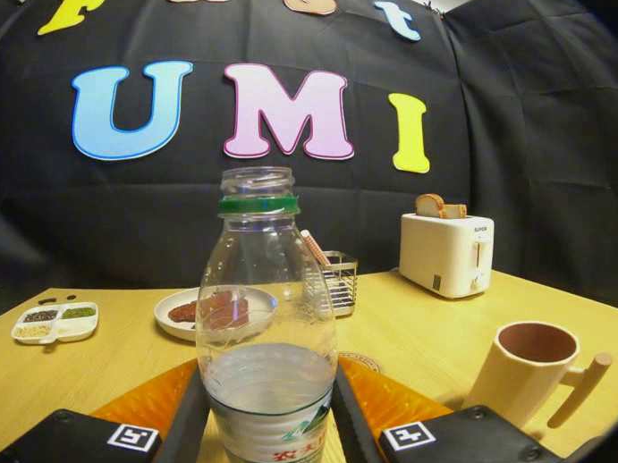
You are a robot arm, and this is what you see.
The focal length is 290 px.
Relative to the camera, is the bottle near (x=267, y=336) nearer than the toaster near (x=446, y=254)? yes
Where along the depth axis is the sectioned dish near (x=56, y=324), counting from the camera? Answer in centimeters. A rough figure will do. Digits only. 30
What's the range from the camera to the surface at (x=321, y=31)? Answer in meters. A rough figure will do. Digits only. 0.70
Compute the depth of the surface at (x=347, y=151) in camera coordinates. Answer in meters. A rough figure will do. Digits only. 0.73
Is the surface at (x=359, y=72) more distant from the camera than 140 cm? no
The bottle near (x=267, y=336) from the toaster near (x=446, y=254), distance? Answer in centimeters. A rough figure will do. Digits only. 47
